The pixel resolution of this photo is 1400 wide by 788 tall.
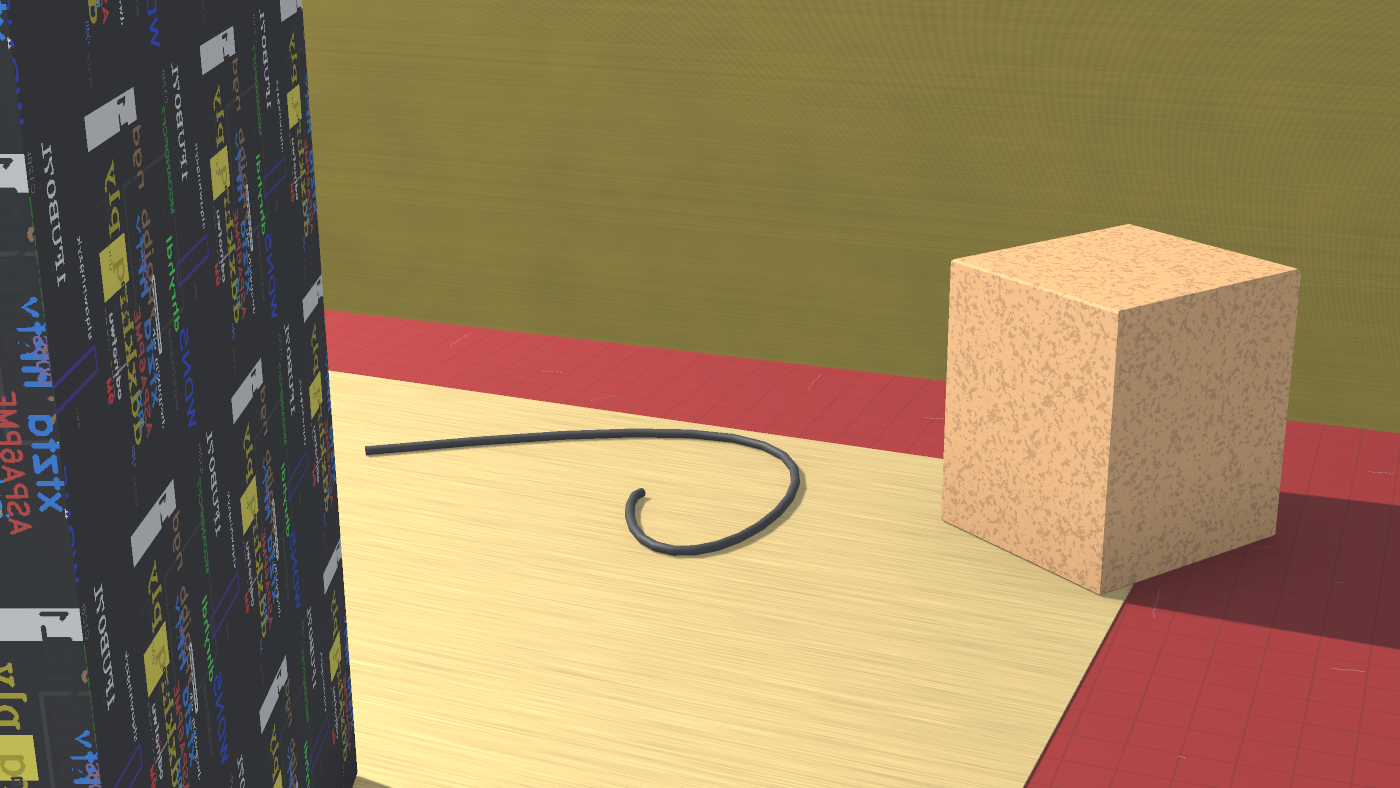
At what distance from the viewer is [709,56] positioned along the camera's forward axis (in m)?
1.10

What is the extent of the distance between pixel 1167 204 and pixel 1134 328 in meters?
0.43

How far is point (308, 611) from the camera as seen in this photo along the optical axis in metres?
0.48

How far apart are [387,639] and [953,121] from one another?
54.6 centimetres

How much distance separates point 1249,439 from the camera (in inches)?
26.45

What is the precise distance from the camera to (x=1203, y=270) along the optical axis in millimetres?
662

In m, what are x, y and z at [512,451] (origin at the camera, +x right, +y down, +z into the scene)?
(-0.076, 0.023, 0.782)

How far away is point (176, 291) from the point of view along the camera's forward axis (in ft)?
1.19

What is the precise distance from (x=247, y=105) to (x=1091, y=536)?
13.46 inches

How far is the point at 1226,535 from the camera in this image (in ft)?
2.23

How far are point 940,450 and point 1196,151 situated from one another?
31.9 cm

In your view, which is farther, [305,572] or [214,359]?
[305,572]

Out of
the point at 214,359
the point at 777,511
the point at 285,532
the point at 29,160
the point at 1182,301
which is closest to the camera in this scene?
the point at 29,160

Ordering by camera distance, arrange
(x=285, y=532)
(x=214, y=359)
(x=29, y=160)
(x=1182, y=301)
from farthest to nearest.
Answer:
(x=1182, y=301) > (x=285, y=532) > (x=214, y=359) > (x=29, y=160)

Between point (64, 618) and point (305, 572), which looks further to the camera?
point (305, 572)

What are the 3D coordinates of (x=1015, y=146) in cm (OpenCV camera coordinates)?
(17.1, -13.4, 104.7)

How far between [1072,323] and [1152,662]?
0.11m

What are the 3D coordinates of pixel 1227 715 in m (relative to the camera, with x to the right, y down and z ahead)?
(0.156, 0.095, 0.572)

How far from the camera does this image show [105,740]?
12.54 inches

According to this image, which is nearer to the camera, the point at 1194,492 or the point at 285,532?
the point at 285,532

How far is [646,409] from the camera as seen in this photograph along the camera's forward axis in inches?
32.74

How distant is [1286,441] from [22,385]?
1.980ft

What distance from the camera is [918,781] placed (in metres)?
0.54
